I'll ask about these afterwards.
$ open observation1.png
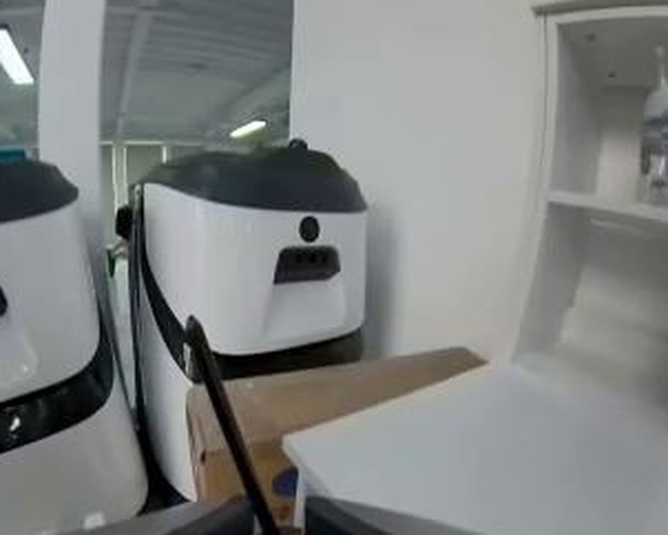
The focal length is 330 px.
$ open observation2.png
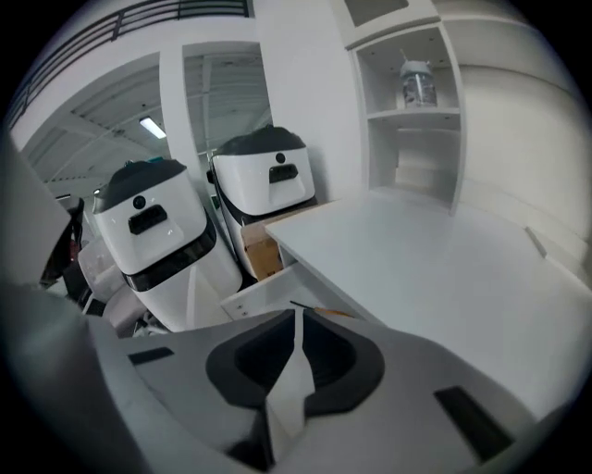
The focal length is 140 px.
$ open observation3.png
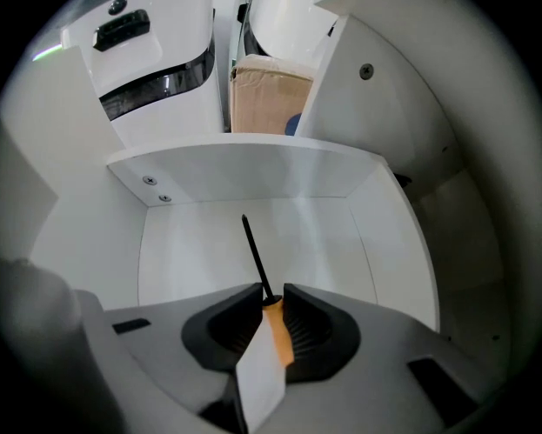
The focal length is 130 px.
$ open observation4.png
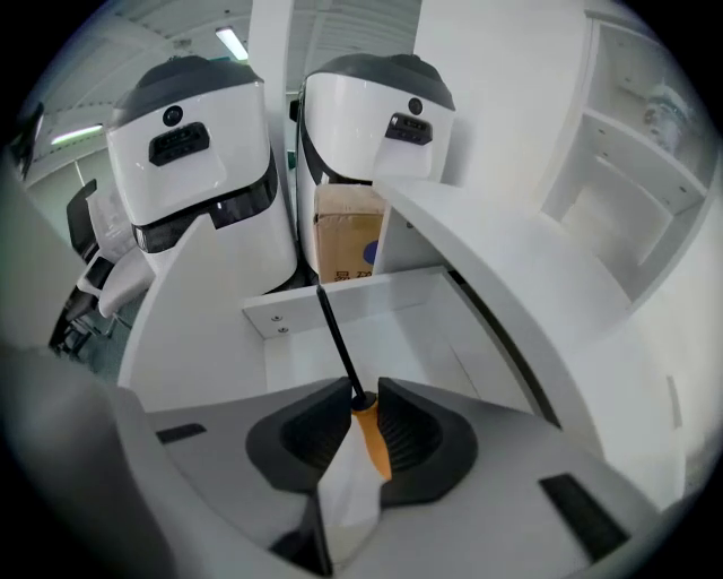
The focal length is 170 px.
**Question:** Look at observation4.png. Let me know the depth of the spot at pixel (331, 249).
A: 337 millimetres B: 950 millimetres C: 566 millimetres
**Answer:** A

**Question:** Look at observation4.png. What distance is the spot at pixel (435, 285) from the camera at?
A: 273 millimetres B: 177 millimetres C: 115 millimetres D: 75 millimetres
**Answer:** A

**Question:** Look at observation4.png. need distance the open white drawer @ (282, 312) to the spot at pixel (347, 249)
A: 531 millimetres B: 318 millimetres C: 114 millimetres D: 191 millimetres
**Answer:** D

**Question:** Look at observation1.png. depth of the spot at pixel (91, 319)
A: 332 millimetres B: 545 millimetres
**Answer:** B

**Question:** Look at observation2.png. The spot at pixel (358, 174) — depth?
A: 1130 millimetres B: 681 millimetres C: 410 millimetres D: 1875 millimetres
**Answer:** B

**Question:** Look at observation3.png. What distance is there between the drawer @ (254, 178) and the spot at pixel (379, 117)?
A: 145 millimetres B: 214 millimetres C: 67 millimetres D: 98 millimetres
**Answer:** A

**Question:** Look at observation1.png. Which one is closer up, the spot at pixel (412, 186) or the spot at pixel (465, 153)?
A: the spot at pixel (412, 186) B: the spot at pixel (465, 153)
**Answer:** B

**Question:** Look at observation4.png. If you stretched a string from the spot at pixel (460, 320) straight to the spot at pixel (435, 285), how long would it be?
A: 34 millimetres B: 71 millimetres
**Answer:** B

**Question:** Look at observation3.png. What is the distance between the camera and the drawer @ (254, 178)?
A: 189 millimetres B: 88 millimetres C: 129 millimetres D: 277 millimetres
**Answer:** C

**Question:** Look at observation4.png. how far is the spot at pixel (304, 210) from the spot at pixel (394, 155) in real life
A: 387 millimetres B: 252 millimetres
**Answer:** A

